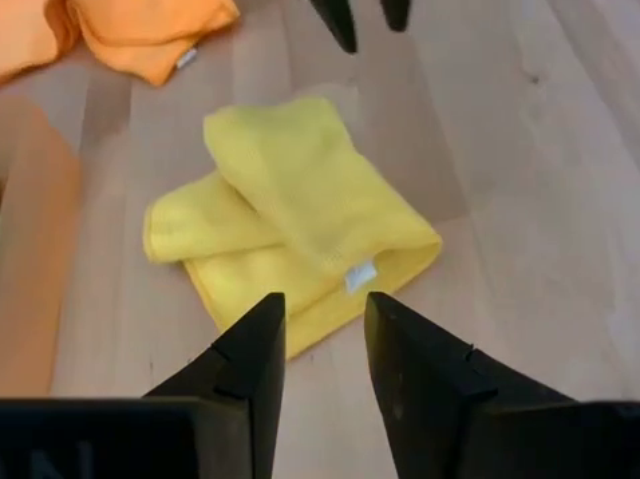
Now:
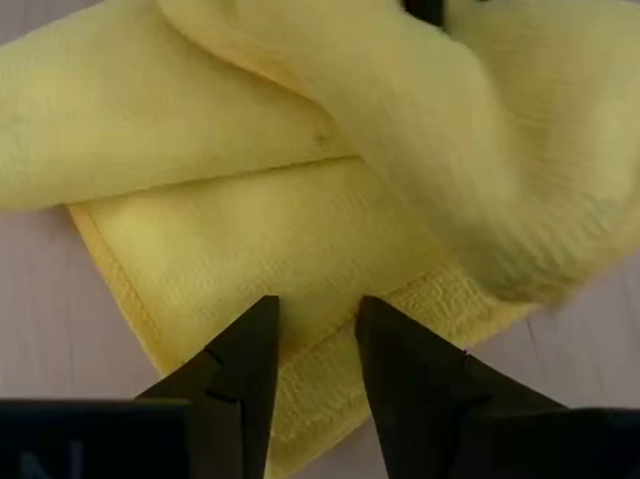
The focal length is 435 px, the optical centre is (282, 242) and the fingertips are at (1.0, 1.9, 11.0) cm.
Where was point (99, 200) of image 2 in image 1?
[199, 261]
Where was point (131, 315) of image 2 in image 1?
[211, 311]
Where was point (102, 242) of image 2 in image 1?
[198, 278]
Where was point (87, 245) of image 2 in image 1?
[191, 279]
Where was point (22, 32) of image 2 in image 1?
[171, 189]
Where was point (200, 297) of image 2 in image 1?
[238, 304]
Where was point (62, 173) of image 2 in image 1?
[188, 249]
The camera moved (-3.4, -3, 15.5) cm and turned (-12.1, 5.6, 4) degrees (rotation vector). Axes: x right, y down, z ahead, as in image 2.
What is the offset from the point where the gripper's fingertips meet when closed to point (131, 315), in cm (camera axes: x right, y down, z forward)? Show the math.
Match in image 1: (211, 311)
Lens distortion: small
With the camera's turn undone = (211, 311) rotated by (12.1, -5.6, -4) degrees = (169, 225)
Shift in y = 225 - 315 = -90 px
Pixels from centre = 225 - 242 = -17 px
Depth = (focal length * move down - pixels from centre * move ahead) / shift = (435 * (-3) - (-17) * 15.5) / (-90) = (-1305 - (-263.5)) / (-90) = -1041.5 / (-90) = 11.6 cm
Right of the camera = (x - centre x) * depth / focal length = (131 - 282) * 11.6 / 435 = -4.0 cm
Down from the camera = (y - centre y) * depth / focal length = (315 - 242) * 11.6 / 435 = 1.9 cm
Offset = (right, down, depth) - fingertips = (-4.0, 1.9, 11.6) - (1.0, 1.9, 11.0) = (-5.0, 0.0, 0.6) cm
Between the fingers? no
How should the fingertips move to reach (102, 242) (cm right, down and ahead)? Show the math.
Match in image 1: (198, 278)
Lens distortion: small
With the camera's turn undone = (198, 278) rotated by (12.1, -5.6, -4) degrees = (152, 193)
Shift in x = 152 - 102 = 50 px
Pixels from centre = 152 - 282 = -130 px
Depth = (focal length * move right - pixels from centre * move ahead) / shift = (435 * (-3.4) - (-130) * 15.5) / 50 = (-1479 - (-2015)) / 50 = 536 / 50 = 10.7 cm
Right of the camera = (x - centre x) * depth / focal length = (102 - 282) * 10.7 / 435 = -4.4 cm
Down from the camera = (y - centre y) * depth / focal length = (242 - 242) * 10.7 / 435 = 0.0 cm
Offset = (right, down, depth) - fingertips = (-4.4, 0.0, 10.7) - (1.0, 1.9, 11.0) = (-5.4, -1.9, -0.3) cm
Between the fingers? no
